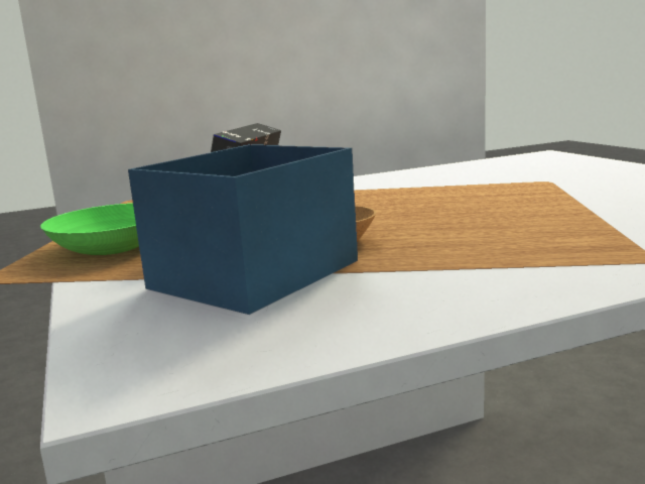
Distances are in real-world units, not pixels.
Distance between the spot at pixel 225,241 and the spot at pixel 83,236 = 0.246 m
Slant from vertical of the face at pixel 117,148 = 0 deg
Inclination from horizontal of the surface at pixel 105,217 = 54 deg
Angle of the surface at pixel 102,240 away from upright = 34 deg
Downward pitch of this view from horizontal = 16 deg
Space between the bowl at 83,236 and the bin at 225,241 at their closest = 0.091 m
